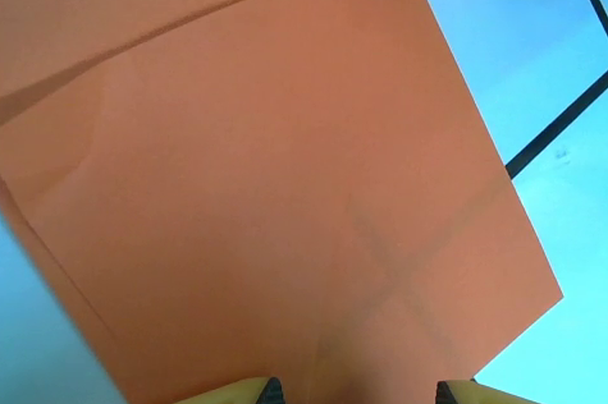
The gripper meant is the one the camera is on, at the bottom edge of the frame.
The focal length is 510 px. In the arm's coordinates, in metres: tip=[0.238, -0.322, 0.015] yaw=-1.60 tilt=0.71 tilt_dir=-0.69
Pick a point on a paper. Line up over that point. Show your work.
Paper: pixel (263, 165)
Spot straight below the gripper: (335, 392)
Error right in the image ~ -0.015 m
Error up in the image ~ 0.045 m
Image right, in the arm's axes = (cos(yaw), sin(yaw)) = (cos(-1.60), sin(-1.60)) = (-0.029, -1.000)
Image up, in the arm's axes = (-sin(yaw), cos(yaw)) = (1.000, -0.029)
Move = error right * image right + error up * image up = -0.015 * (-0.029, -1.000) + 0.045 * (1.000, -0.029) = (0.045, 0.014) m
Target = tip + move = (0.238, -0.322) + (0.045, 0.014) = (0.283, -0.308) m
Distance to move = sqrt(0.045**2 + 0.014**2) = 0.047 m
Lined up already (within 0.02 m)? 0.047 >= 0.02, so no
